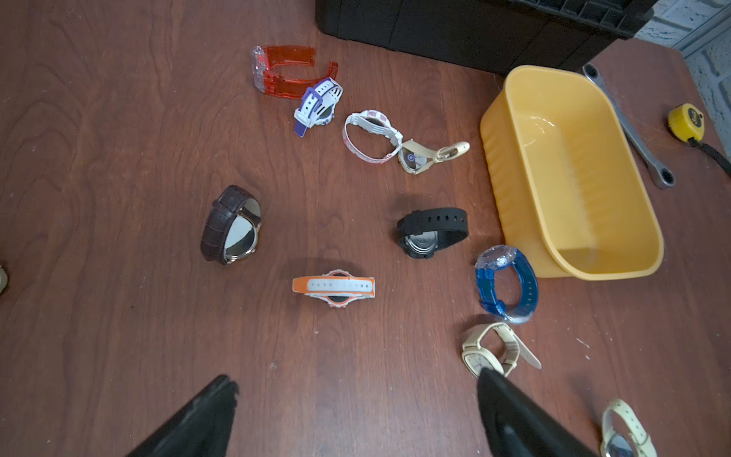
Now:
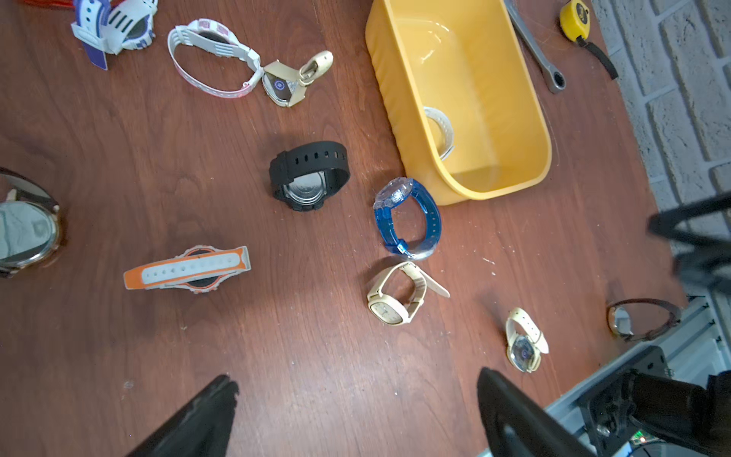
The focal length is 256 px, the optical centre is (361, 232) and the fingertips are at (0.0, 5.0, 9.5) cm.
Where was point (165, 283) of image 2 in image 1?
[314, 293]
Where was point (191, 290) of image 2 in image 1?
[328, 303]
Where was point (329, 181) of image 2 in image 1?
[440, 238]
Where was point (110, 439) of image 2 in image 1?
[254, 406]
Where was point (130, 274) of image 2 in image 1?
[298, 280]
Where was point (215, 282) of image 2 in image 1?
[346, 301]
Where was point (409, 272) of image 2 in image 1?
[502, 333]
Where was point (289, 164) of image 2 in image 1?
[421, 220]
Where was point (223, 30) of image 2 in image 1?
[383, 118]
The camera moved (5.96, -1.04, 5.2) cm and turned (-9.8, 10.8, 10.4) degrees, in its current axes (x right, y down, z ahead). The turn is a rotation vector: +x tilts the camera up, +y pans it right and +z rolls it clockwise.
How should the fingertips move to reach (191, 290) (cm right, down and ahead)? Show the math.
Match in image 1: (328, 303)
Lens distortion: small
Without the rotation = (328, 303) rotated by (9.8, -10.8, -10.4) degrees = (289, 269)
Parallax in x = 289 - 191 = 98 px
Pixels from centre = 289 - 361 = -72 px
Depth = (focal length * move right - pixels from centre * move ahead) / parallax = (256 * 5.96 - (-72) * 5.2) / 98 = (1525.76 - (-374.4)) / 98 = 1900.16 / 98 = 19.4 cm
Right of the camera: about -12.9 cm
Down from the camera: about 4.1 cm
From the fingertips = (right, down, depth) - fingertips = (-12.9, 4.1, 19.4) - (0.0, 5.0, 9.5) = (-12.9, -0.9, 9.9) cm
Would closing now pinch that exact spot? no
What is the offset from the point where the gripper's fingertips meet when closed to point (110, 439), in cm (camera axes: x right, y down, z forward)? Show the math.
Match in image 1: (254, 406)
Lens distortion: small
Without the rotation = (254, 406) rotated by (9.8, -10.8, -10.4) degrees = (237, 379)
Parallax in x = 237 - 110 = 127 px
Pixels from centre = 237 - 361 = -124 px
Depth = (focal length * move right - pixels from centre * move ahead) / parallax = (256 * 5.96 - (-124) * 5.2) / 127 = (1525.76 - (-644.8)) / 127 = 2170.56 / 127 = 17.1 cm
Right of the camera: about -16.9 cm
Down from the camera: about 13.0 cm
From the fingertips = (right, down, depth) - fingertips = (-16.9, 13.0, 17.1) - (0.0, 5.0, 9.5) = (-16.9, 8.0, 7.6) cm
Would closing now pinch that exact spot? no
